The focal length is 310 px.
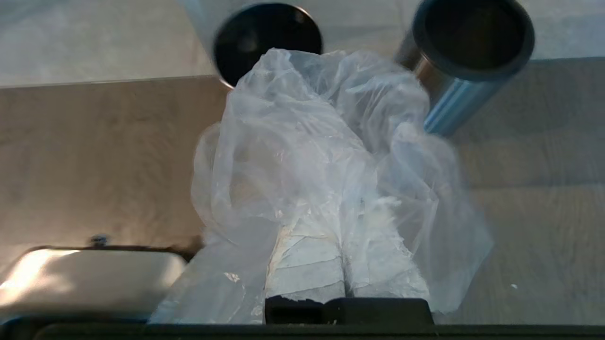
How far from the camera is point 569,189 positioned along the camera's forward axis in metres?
0.765

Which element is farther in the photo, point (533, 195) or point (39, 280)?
point (533, 195)

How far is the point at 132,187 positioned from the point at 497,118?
962 mm

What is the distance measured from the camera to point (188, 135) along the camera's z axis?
0.794m

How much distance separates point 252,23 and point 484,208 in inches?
26.46

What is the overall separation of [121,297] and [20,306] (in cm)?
15.7

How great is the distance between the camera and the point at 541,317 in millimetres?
689

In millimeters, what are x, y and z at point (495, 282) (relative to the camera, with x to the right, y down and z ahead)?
(445, 256, 707)

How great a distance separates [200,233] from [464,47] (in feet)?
2.311

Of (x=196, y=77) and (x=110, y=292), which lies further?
(x=196, y=77)

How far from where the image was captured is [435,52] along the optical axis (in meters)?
0.508

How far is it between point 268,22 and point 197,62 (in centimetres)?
36.5

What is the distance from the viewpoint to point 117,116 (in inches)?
32.03

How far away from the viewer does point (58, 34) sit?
896mm

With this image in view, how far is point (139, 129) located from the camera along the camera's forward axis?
802mm

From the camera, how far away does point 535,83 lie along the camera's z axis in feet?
2.746

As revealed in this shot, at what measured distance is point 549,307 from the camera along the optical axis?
0.694 metres

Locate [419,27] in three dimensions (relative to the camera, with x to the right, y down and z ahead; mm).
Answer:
(198, -248, 520)

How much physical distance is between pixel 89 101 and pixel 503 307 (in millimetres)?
1167

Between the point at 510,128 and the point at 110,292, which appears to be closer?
the point at 110,292

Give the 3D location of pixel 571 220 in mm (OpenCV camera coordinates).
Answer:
(656, 117, 744)
